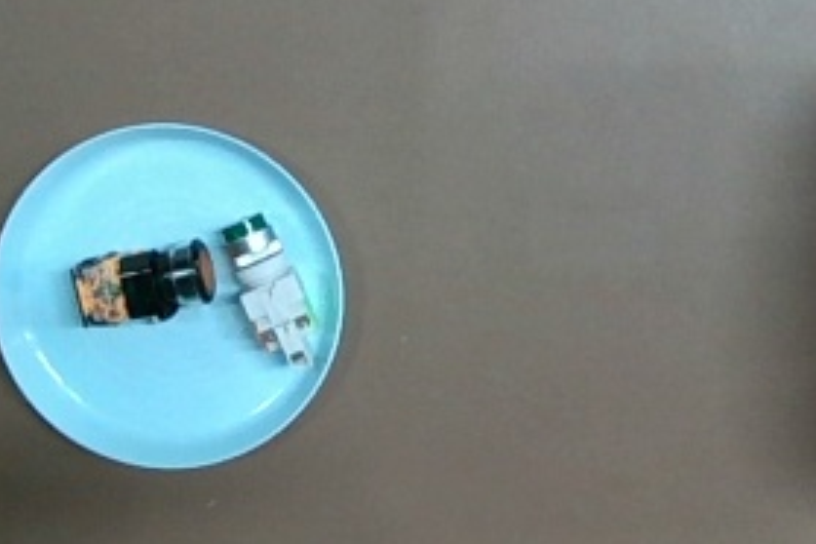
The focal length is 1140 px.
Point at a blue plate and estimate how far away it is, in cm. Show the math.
Position in the image: (92, 399)
Edges: (168, 124), (168, 469)
Size in pixels = 469 - 124 = 345 px
Real size ~ 18.4 cm
Distance = focal length * real size / size in pixels = 1140 * 18.4 / 345 = 60.8 cm
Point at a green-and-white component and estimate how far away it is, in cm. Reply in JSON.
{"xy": [267, 305], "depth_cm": 58.0}
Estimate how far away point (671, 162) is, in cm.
61.3
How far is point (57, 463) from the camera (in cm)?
62.2
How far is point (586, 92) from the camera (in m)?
0.61
